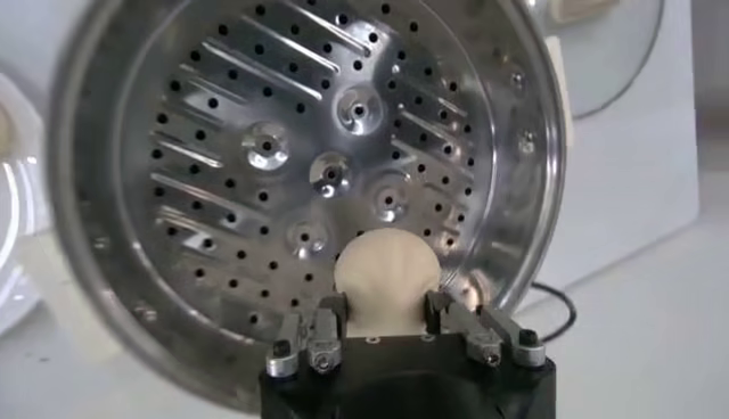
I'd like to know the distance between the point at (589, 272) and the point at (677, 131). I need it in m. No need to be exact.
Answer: Just about 0.25 metres.
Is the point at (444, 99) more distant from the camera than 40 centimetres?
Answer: no
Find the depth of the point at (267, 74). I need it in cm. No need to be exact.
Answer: 26 centimetres, roughly.
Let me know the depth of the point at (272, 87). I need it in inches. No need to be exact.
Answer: It's 10 inches away.
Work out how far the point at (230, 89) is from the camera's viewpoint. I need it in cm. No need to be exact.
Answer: That's 25 centimetres.
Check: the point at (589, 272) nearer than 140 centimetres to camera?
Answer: yes
